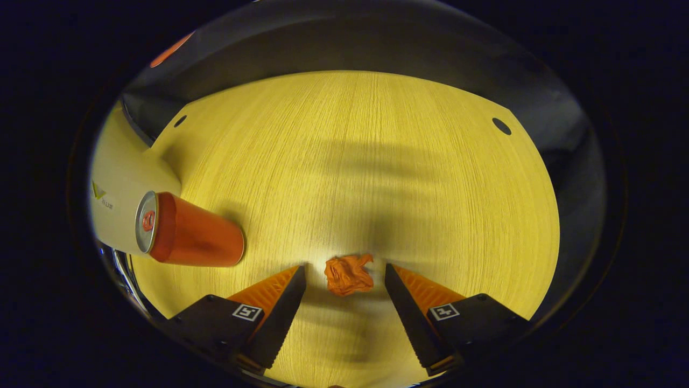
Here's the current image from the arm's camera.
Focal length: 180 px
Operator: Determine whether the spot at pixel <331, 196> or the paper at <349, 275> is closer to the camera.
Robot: the paper at <349, 275>
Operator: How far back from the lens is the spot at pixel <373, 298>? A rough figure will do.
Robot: about 13 cm
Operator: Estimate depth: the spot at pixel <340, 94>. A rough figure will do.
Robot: about 25 cm
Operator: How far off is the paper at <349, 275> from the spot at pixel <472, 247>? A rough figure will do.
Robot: about 14 cm
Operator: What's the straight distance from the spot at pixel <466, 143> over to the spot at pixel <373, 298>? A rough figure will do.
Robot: about 26 cm
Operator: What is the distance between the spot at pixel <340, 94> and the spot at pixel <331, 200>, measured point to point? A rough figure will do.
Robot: about 22 cm
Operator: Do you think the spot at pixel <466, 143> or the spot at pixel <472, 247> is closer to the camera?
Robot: the spot at pixel <472, 247>
